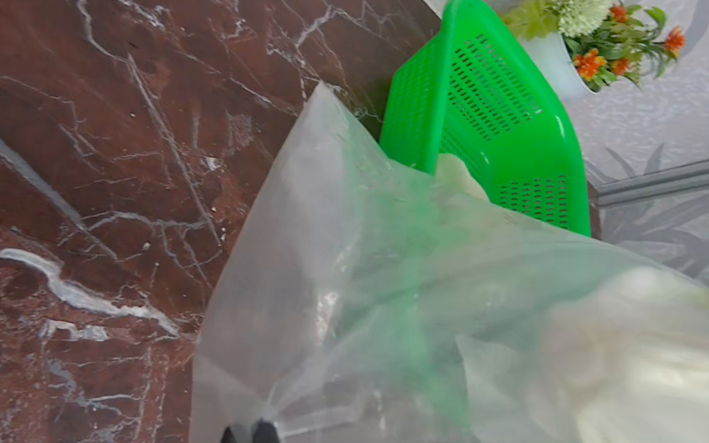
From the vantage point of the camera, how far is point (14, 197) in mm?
214

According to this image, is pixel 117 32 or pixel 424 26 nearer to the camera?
pixel 117 32

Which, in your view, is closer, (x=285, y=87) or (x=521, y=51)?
(x=285, y=87)

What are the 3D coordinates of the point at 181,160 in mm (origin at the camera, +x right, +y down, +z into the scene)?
(-123, -40, 298)

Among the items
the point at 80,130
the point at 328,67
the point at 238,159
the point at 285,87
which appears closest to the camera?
the point at 80,130

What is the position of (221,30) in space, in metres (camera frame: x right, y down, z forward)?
(-0.110, -0.148, 0.346)

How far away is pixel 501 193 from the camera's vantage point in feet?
1.998

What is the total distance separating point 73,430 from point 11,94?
0.595 feet

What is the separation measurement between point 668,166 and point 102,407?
966mm

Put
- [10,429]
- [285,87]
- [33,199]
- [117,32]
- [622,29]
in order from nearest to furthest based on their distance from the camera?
[10,429], [33,199], [117,32], [285,87], [622,29]

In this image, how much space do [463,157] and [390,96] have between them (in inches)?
5.76

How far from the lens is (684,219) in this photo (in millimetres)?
891

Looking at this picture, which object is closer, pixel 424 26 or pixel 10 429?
pixel 10 429

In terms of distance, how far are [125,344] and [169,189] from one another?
9.8cm

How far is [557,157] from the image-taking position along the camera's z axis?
58.8 cm

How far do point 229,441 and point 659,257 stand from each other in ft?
3.134

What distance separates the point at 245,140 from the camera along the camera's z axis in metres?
0.345

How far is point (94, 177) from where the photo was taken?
249mm

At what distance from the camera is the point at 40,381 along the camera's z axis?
21.2 cm

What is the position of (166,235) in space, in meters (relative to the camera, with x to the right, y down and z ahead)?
(-0.126, 0.009, 0.281)

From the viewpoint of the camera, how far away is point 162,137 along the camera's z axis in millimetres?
290

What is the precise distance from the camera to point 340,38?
463mm

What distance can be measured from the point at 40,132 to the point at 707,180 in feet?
3.238
